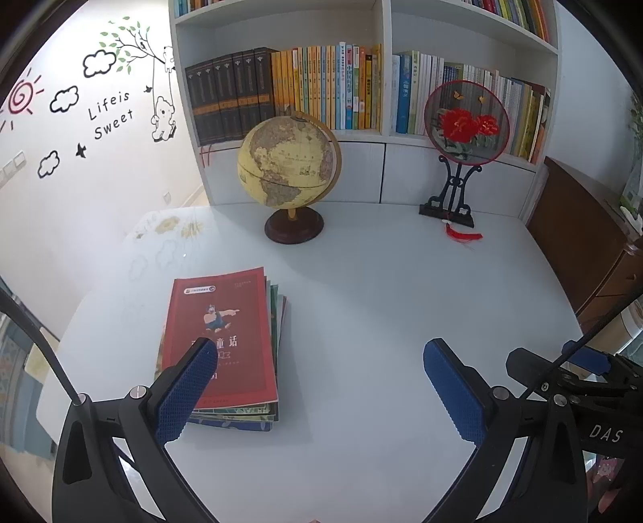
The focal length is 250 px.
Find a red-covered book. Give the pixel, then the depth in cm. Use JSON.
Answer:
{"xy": [225, 330], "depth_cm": 30.7}

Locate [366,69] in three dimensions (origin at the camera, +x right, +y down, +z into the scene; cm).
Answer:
(10.6, -44.0, 40.9)

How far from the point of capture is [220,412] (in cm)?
24.1

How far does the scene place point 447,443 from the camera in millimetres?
231

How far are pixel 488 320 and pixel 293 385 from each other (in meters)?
0.345

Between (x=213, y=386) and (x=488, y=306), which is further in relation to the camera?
(x=488, y=306)

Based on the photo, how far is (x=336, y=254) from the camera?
1.596 feet

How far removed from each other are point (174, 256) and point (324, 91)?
20.16 inches

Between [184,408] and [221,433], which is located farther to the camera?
[221,433]

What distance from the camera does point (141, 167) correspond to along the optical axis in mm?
1313

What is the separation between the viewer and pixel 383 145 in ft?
1.642

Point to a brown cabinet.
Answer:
[595, 241]

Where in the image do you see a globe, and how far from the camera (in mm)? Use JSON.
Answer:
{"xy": [289, 169], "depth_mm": 372}

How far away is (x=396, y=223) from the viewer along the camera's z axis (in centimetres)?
54.8

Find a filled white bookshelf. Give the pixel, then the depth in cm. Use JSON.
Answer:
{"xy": [322, 89], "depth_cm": 45.0}

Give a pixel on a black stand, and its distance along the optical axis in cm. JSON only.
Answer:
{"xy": [454, 190], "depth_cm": 50.1}

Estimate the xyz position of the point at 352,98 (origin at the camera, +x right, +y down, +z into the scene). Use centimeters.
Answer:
(7.8, -38.9, 46.4)

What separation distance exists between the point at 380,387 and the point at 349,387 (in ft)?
0.138

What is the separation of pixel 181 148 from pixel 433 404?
2.329 m

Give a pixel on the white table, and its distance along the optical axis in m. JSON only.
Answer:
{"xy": [382, 322], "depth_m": 0.374}

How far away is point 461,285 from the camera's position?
41.4cm

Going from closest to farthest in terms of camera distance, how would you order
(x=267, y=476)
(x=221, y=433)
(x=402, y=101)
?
(x=267, y=476) → (x=221, y=433) → (x=402, y=101)

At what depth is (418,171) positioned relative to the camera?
0.533m
